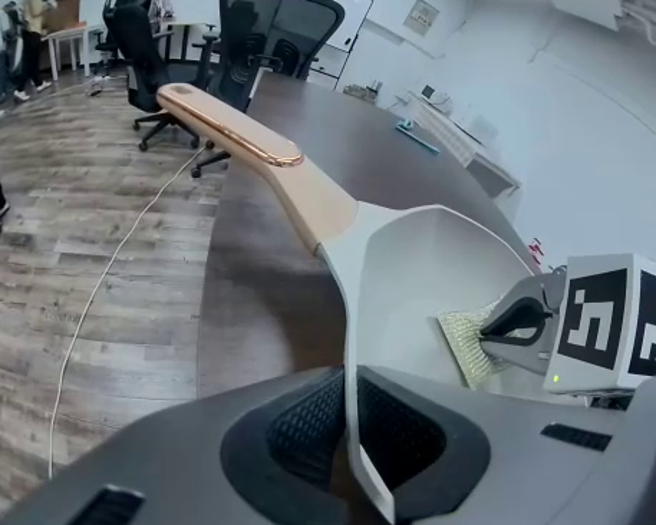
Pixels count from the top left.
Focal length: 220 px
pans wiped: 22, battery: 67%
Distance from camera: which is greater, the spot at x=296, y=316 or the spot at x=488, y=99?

spot at x=488, y=99

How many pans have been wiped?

22 pans have been wiped.

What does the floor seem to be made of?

Wood or wood-look planks

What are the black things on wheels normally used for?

Sitting on

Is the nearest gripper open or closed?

Closed on the pan's edge

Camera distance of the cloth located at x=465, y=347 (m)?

0.204

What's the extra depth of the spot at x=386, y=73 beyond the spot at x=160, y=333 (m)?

2.539

